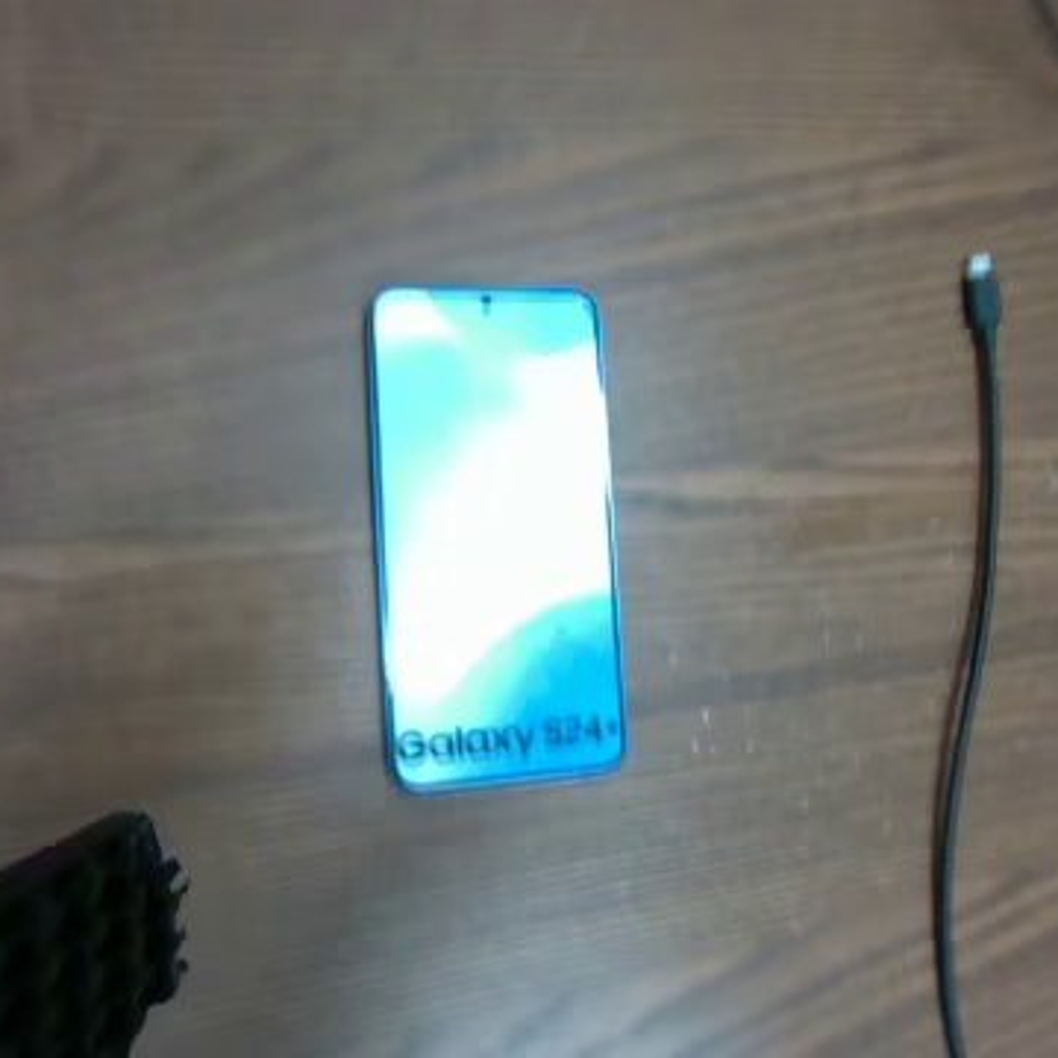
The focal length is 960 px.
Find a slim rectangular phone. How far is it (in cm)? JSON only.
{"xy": [492, 474], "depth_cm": 30.5}
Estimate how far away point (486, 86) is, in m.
0.33
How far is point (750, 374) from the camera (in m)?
0.34
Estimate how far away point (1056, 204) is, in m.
0.39
